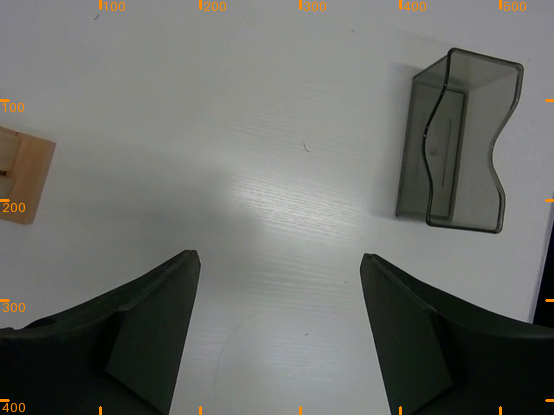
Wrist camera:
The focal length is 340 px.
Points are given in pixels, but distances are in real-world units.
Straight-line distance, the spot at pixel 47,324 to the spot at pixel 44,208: 0.28 meters.
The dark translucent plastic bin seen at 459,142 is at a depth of 0.37 meters.
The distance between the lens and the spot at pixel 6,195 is 0.28 meters.
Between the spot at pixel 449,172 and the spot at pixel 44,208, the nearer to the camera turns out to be the spot at pixel 44,208.
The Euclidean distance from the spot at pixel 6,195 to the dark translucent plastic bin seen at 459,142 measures 0.44 meters.
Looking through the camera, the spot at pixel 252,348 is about 0.34 meters away.
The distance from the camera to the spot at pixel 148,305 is 0.09 meters.
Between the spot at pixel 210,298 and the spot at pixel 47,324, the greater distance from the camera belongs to the spot at pixel 210,298.
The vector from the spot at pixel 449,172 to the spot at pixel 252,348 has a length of 0.28 meters.
